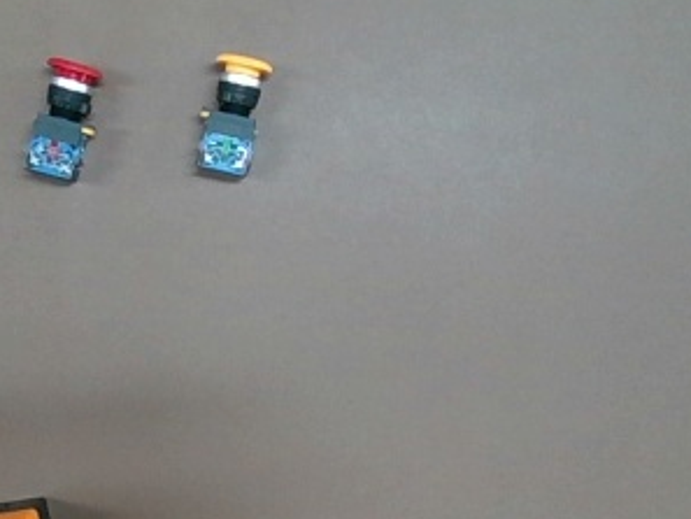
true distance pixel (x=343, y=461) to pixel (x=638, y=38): 36 centimeters
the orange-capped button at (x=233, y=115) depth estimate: 61 centimeters
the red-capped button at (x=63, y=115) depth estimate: 61 centimeters
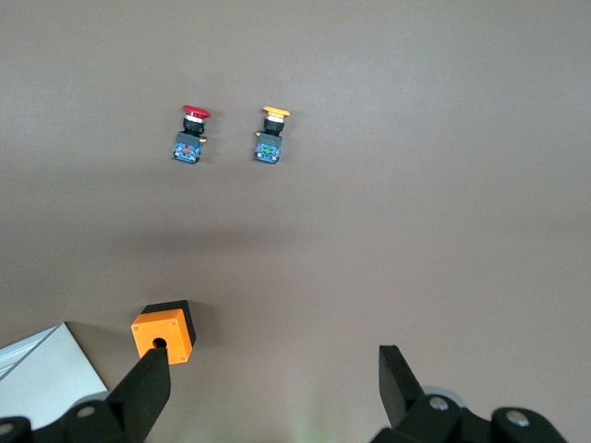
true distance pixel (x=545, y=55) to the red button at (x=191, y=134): 53 centimeters
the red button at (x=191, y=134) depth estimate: 51 centimeters
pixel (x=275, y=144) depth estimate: 51 centimeters
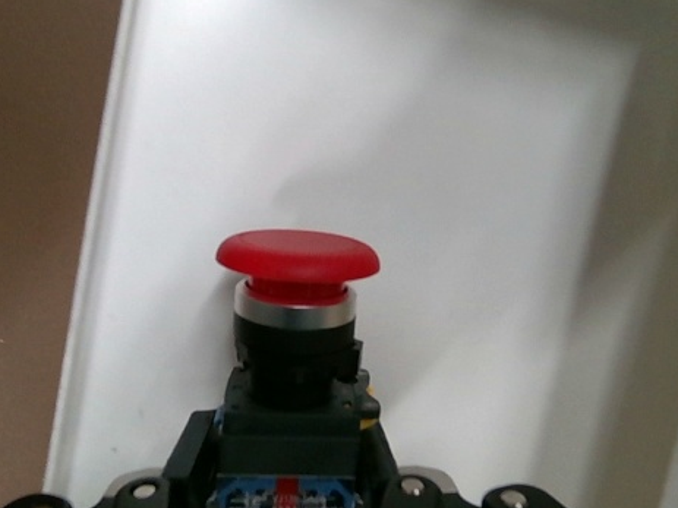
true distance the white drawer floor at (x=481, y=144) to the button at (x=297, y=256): 8 centimeters
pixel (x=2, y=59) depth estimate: 28 centimeters
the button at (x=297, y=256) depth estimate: 13 centimeters
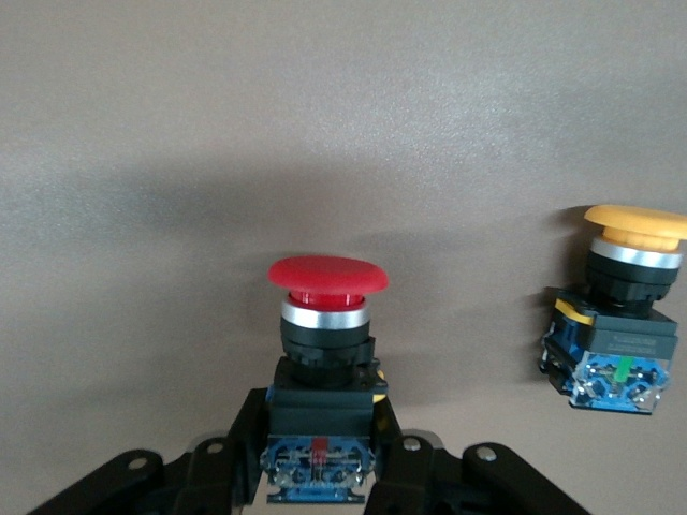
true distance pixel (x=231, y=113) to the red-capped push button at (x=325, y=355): 10 centimeters
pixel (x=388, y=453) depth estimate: 12 centimeters
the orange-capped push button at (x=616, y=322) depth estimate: 15 centimeters
